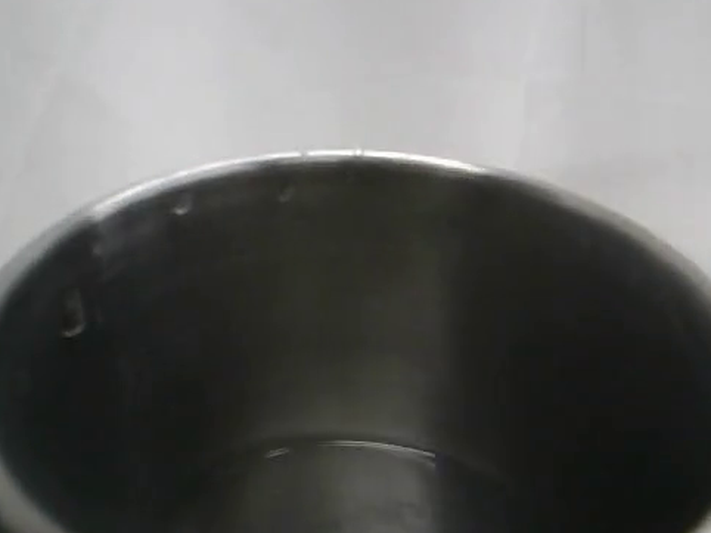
Operator: Depth estimate for the point at (708, 201), please.
Robot: 52.5 centimetres from the camera.
Operator: Of the point at (62, 142) and the point at (427, 67), which has the smaller depth?
Robot: Pretty sure it's the point at (62, 142).
Operator: whats closer to the camera the point at (108, 138) or the point at (674, 136)
Robot: The point at (108, 138).
Operator: The point at (500, 55) or the point at (173, 337), which one's closer?
Robot: That would be the point at (173, 337).
Operator: Taking depth into account, what's the distance between the point at (674, 136) and the point at (708, 201)?
Robot: Approximately 7.7 centimetres.
Operator: Estimate the true distance between the point at (500, 55) and the point at (108, 138).
Robot: Approximately 20.6 centimetres.
